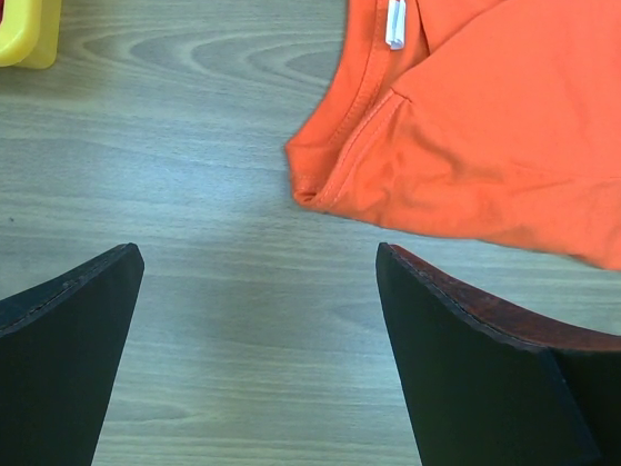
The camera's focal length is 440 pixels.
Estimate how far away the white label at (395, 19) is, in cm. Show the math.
Real span ≈ 2.8 cm
Edge pixels: (394, 49), (397, 0)
Span in the image = √((397 − 394)² + (49 − 0)²) = 49 px
Depth = focal length × real span / span in the image = 440 × 2.8 / 49 = 25.1 cm
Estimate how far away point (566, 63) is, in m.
0.257
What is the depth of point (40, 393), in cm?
8.8
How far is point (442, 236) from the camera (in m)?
0.260
